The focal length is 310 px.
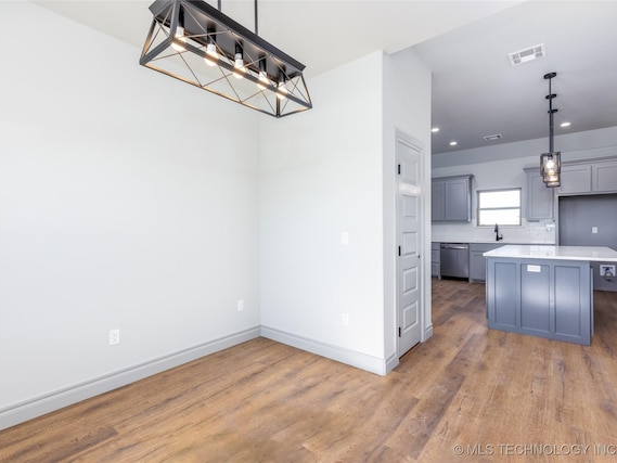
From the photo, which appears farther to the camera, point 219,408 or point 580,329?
point 580,329

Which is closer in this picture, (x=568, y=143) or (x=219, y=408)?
(x=219, y=408)

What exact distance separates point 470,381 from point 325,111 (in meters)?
2.79

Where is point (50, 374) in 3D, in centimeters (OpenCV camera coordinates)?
(-186, 103, 221)

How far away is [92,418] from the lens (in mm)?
2135

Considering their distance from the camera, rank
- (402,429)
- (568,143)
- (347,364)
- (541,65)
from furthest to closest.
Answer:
(568,143), (541,65), (347,364), (402,429)

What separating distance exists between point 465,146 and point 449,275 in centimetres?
307

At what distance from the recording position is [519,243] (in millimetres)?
6903

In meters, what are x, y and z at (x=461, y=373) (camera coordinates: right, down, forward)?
(1.36, 1.26, 2.78)

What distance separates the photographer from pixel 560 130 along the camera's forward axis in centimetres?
616

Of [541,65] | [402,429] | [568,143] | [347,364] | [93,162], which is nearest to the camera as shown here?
[402,429]

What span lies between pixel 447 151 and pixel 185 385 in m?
7.69

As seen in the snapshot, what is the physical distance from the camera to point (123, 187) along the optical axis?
2.58 metres

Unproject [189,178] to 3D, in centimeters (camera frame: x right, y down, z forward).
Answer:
(-117, -52, 303)

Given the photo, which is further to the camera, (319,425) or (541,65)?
(541,65)

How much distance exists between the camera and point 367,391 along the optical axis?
2.47 metres

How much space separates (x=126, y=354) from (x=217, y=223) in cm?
143

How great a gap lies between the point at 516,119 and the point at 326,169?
437cm

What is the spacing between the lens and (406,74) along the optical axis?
10.4 ft

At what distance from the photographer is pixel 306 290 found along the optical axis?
11.0 ft

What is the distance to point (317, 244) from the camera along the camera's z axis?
10.6ft

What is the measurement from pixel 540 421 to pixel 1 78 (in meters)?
4.23

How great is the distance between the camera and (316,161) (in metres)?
3.22
